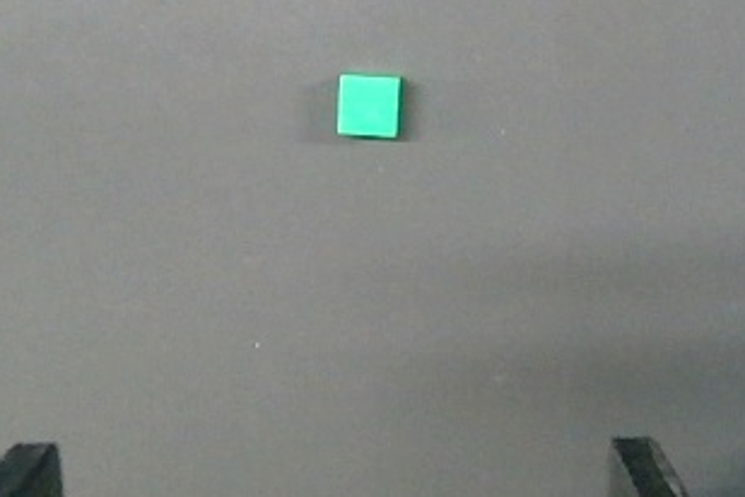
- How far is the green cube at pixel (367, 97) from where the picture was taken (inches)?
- The camera is 21.8 inches from the green cube at pixel (367, 97).
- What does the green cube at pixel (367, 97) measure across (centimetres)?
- I'd put it at 3.6 centimetres.
